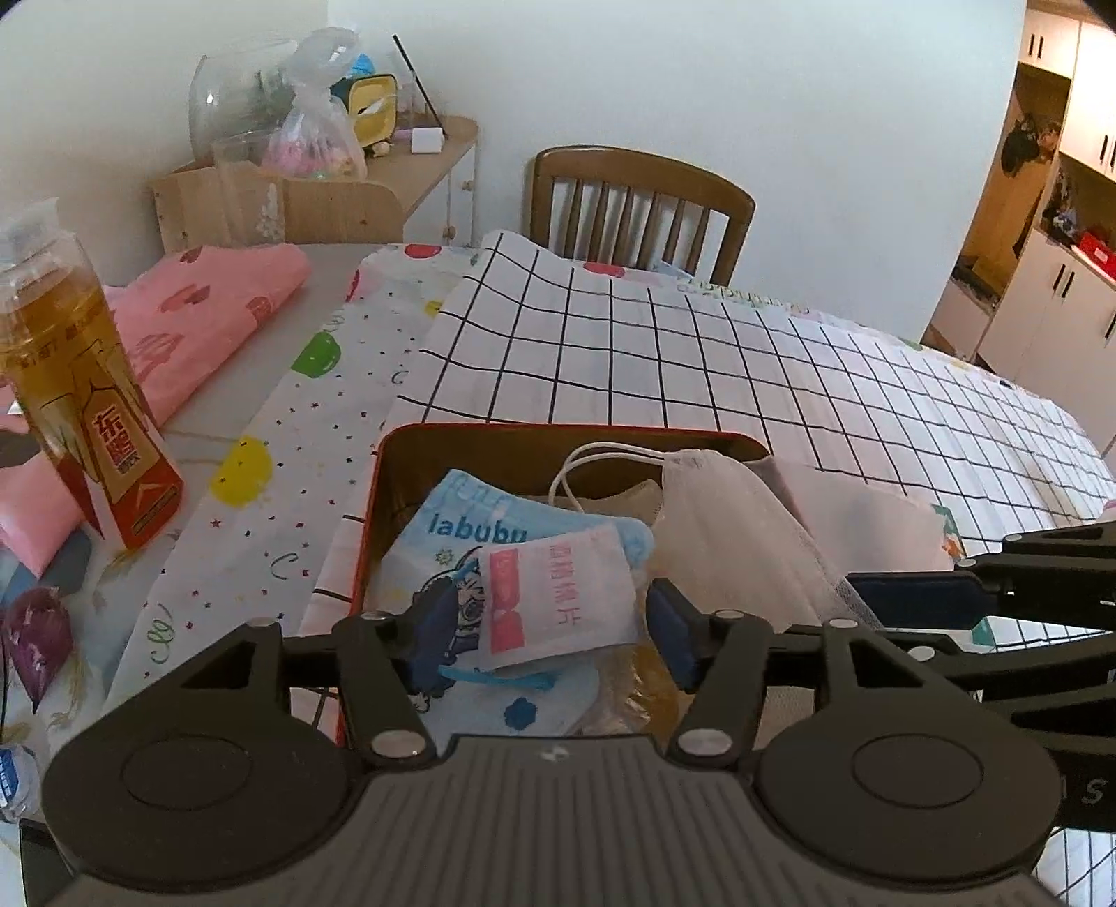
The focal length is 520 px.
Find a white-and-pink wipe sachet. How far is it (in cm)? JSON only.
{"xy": [559, 601], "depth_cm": 15.2}
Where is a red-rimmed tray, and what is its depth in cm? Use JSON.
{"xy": [559, 433], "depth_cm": 23.3}
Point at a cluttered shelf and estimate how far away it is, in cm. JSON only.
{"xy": [321, 181], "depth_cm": 46.2}
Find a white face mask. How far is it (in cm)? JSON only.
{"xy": [740, 538], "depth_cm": 16.3}
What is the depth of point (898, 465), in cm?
34.3
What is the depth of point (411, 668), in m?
0.089
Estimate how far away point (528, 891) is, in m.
0.036
